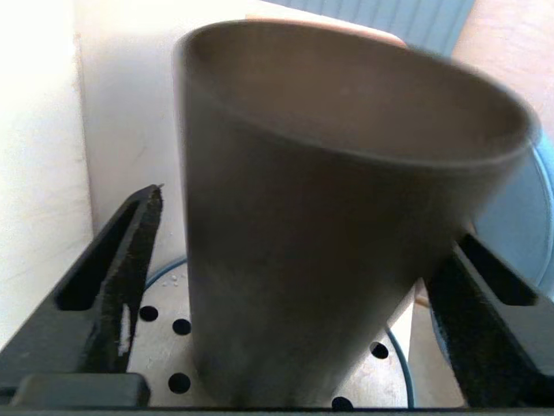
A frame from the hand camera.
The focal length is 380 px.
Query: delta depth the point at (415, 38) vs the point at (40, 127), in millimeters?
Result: approx. 842 mm
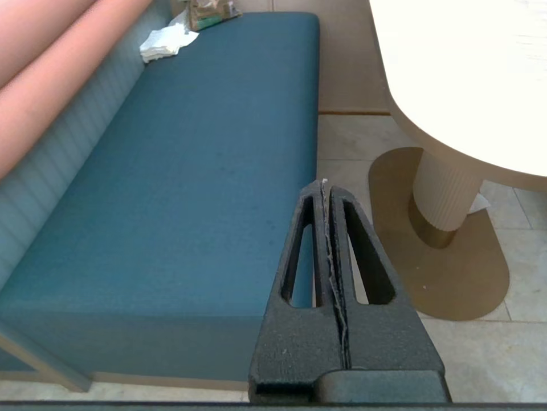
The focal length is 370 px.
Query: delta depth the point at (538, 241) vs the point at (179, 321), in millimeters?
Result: approx. 644 mm
